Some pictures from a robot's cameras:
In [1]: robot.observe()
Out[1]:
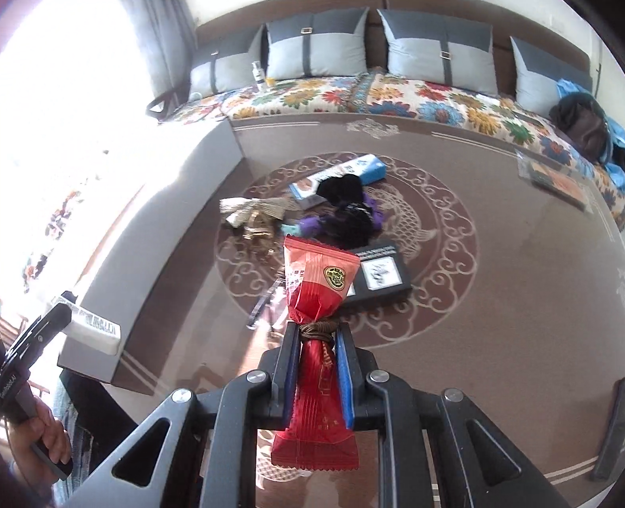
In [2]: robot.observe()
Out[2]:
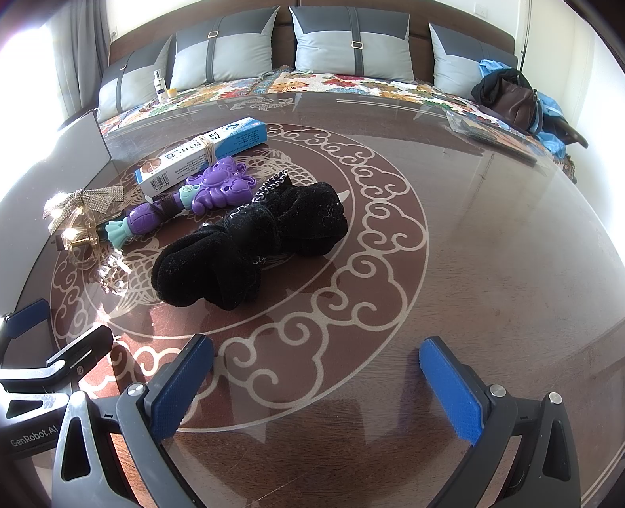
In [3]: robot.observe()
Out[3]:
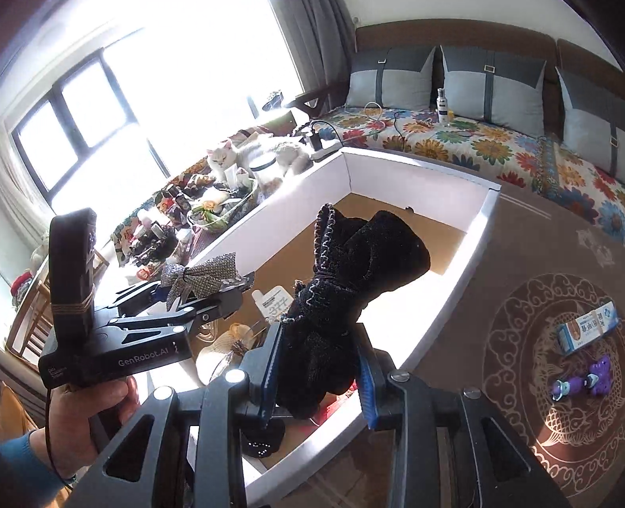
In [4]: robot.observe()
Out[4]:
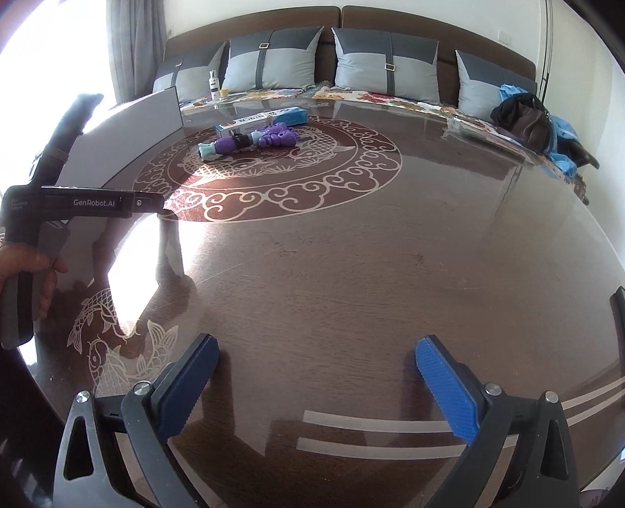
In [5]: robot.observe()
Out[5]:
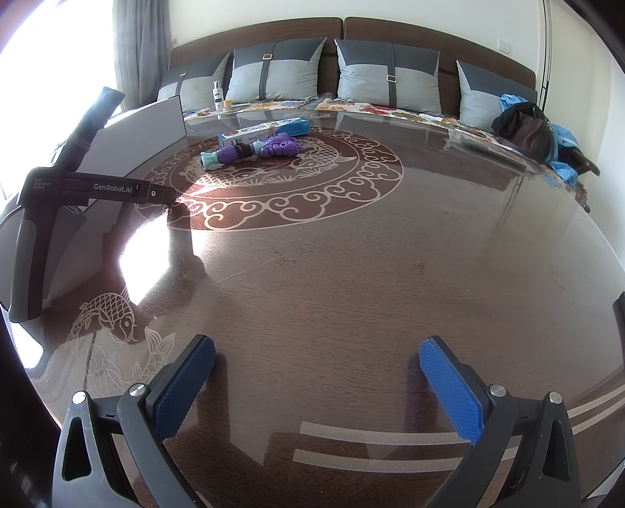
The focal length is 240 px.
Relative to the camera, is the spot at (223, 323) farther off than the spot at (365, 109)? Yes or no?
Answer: no
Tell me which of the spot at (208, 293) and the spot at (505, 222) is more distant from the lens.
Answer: My answer is the spot at (505, 222).
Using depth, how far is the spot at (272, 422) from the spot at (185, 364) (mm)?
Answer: About 45mm, straight-line.
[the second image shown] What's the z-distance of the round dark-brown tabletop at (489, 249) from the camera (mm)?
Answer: That's 151mm.
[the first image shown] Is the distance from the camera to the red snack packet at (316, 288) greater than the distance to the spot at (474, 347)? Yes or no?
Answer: no
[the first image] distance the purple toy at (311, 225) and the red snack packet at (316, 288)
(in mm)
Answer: roughly 184mm
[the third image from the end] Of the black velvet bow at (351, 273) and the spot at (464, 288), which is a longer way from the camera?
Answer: Farther: the spot at (464, 288)
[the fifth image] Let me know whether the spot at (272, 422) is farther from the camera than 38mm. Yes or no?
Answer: yes
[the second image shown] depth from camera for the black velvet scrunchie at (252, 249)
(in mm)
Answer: 111mm or so.
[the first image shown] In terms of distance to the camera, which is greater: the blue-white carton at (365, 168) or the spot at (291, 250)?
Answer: That's the blue-white carton at (365, 168).
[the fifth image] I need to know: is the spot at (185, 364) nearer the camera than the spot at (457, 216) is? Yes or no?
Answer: yes
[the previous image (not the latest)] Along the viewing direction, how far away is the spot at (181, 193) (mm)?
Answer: 221mm, roughly.
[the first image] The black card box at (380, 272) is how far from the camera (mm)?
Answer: Approximately 232mm.
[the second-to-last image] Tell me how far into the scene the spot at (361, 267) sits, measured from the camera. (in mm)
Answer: I'd estimate 150mm.
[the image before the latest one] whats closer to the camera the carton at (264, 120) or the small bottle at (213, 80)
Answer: The carton sits closer.
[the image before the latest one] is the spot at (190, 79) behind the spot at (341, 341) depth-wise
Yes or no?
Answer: yes
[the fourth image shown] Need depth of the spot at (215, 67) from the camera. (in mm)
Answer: Around 1123mm.
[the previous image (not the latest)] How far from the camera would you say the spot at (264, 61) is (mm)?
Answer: The camera is 1000mm from the spot at (264, 61).
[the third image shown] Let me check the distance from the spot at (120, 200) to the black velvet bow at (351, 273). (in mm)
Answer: Close to 3263mm.
